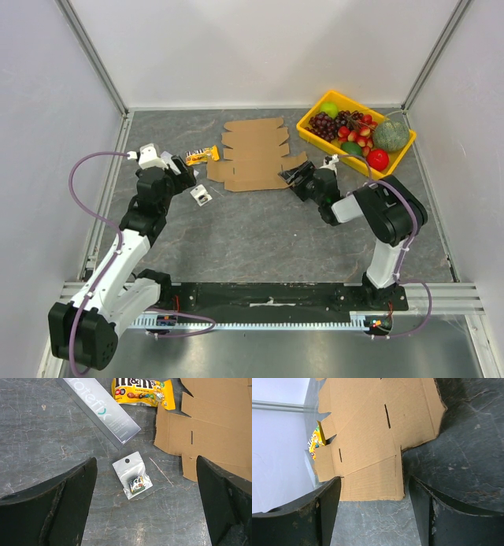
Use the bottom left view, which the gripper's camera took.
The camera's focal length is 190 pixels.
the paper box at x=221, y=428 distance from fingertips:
32.5 centimeters.
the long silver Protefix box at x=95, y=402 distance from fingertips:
19.0 centimeters.
